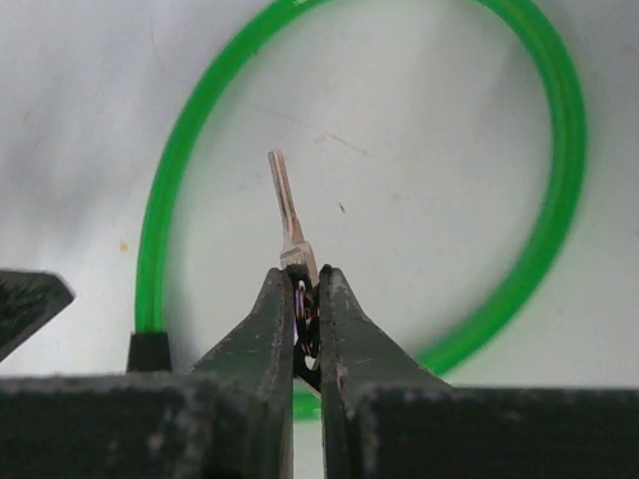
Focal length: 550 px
> What's the extra depth of the point at (85, 218) beyond the point at (494, 296)?
94 mm.
> Distance from camera: which is greater, the point at (92, 5) or the point at (492, 68)?
The point at (92, 5).
> Where along the depth axis is the point at (548, 274), counting from the camera?
206 mm.
> Order the point at (487, 115) and the point at (54, 142) by distance to the camera: which is closest?
The point at (487, 115).
